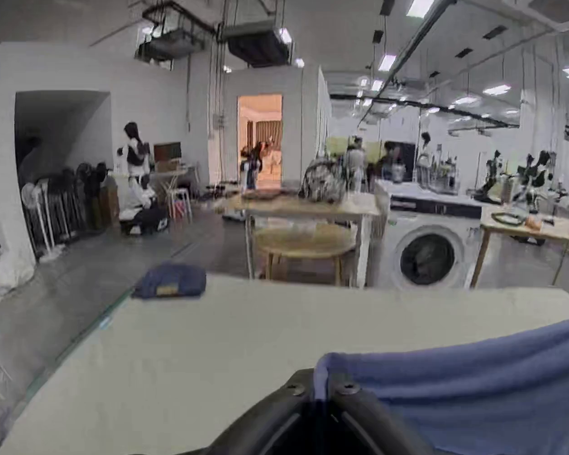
Quick one: depth of the spot at column 241, row 107 (metres)? Looks like 6.23 m.
Quick one: depth of the spot at column 199, row 288 (metres)? Looks like 0.88 m.
Quick one: depth of the spot at column 331, row 276 (metres)? Looks like 2.17 m.
